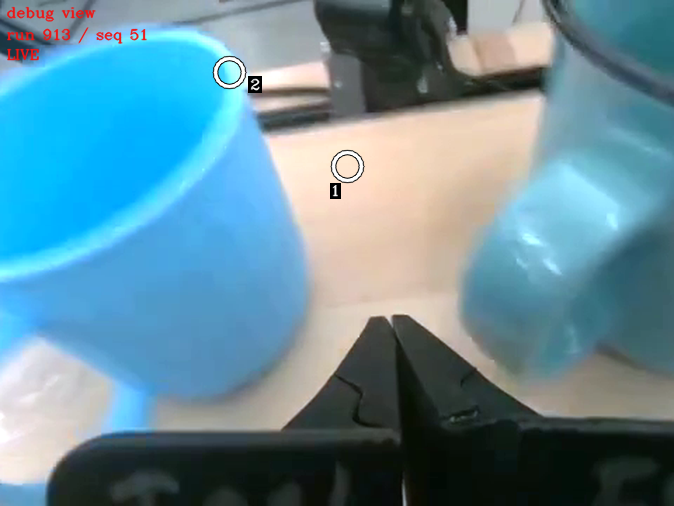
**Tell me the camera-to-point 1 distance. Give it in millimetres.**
204 millimeters

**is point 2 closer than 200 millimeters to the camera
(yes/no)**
yes

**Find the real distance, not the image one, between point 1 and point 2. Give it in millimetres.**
100 millimeters

